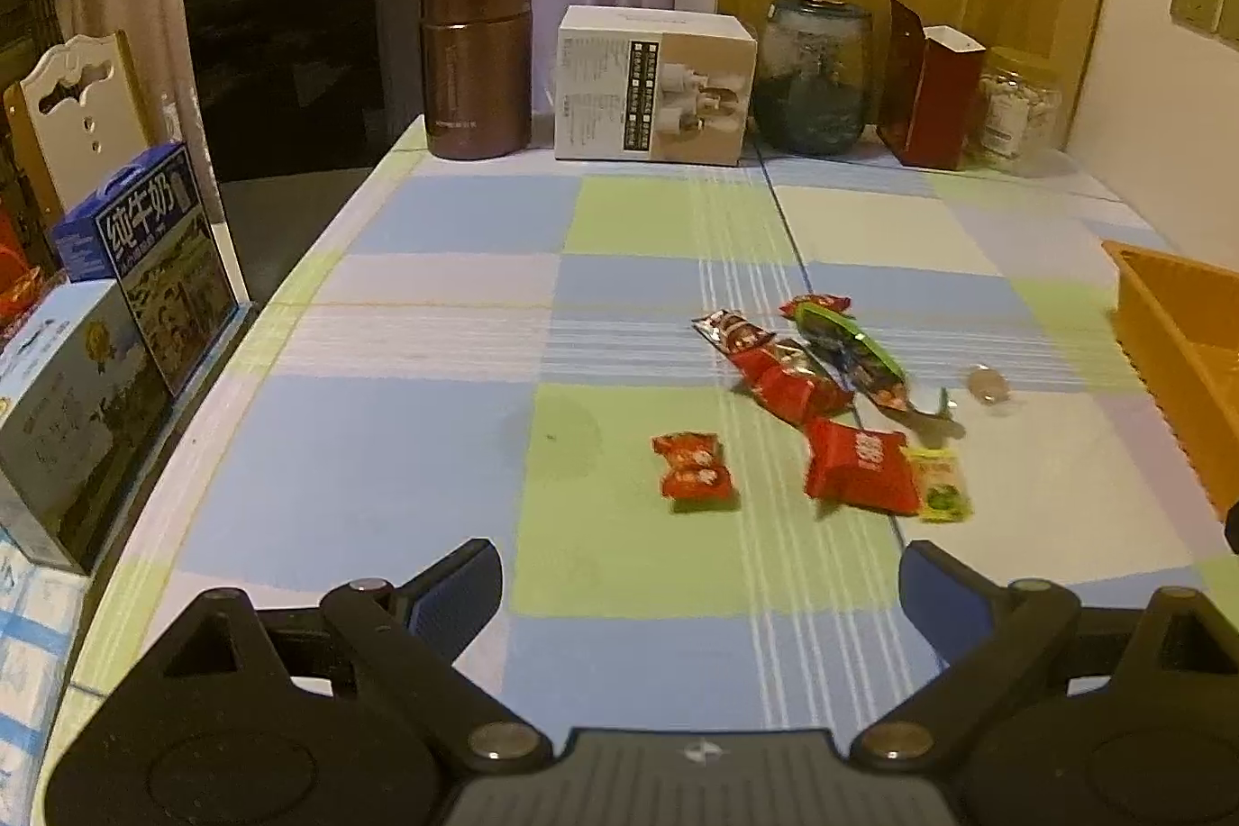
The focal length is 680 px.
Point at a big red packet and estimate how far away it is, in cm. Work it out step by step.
Pixel: (859, 467)
Edge pixels: (854, 507), (869, 431)
Apparent size = √((869 - 854)² + (507 - 431)²) = 77 px
Actual size ≈ 3.7 cm
Distance = focal length × actual size / apparent size = 680 × 3.7 / 77 = 32.7 cm
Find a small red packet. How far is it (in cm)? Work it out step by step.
Pixel: (694, 469)
Edge pixels: (662, 477), (726, 464)
Apparent size = √((726 - 662)² + (477 - 464)²) = 65 px
Actual size ≈ 3.1 cm
Distance = focal length × actual size / apparent size = 680 × 3.1 / 65 = 32.4 cm
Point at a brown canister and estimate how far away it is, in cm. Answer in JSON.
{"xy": [476, 59], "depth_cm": 54.7}
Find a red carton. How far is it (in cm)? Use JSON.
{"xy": [930, 83], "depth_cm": 60.7}
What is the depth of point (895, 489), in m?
0.307
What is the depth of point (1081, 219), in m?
0.620
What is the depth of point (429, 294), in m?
0.424
